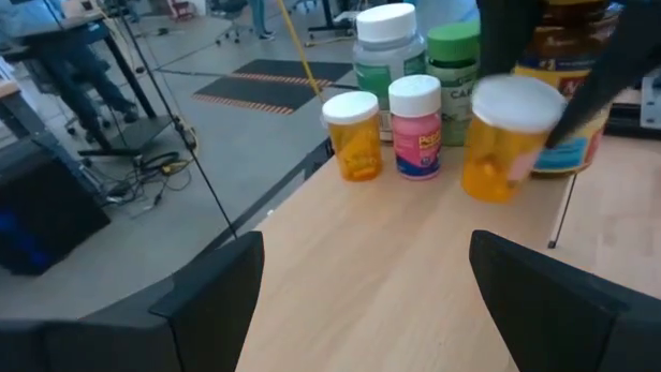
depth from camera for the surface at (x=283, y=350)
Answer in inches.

I'd estimate 7.8 in.

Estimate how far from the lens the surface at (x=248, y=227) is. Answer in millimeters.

1802 mm, roughly.

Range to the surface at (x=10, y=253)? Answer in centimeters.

The camera is 175.8 cm from the surface at (x=10, y=253).

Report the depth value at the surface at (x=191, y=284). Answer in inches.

The surface at (x=191, y=284) sits about 2.8 in away.

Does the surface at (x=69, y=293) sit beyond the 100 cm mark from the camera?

Yes.

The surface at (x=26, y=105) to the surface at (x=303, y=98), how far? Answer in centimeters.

Just about 180.7 cm.

